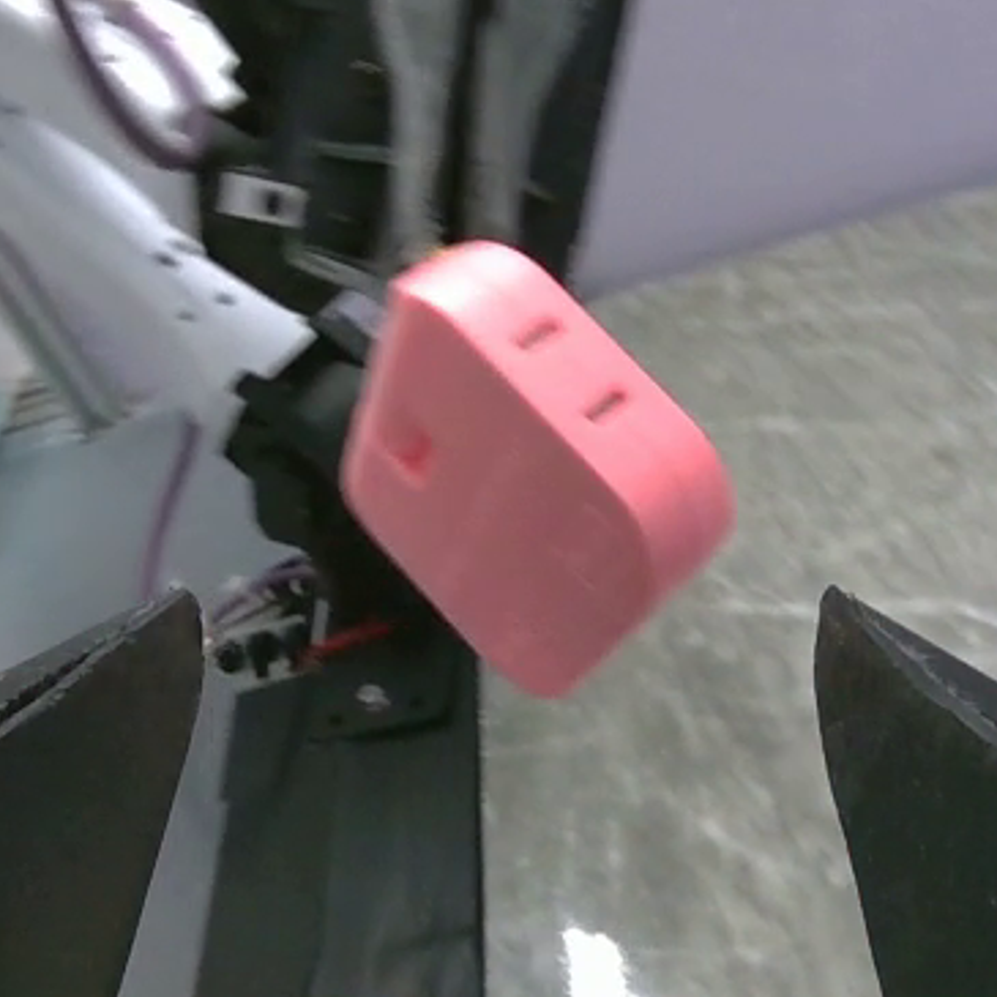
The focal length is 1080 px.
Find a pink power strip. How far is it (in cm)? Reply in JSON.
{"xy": [528, 476], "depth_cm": 14.2}
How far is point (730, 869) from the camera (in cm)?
40.3
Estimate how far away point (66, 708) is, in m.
0.110
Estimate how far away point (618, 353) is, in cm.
13.9
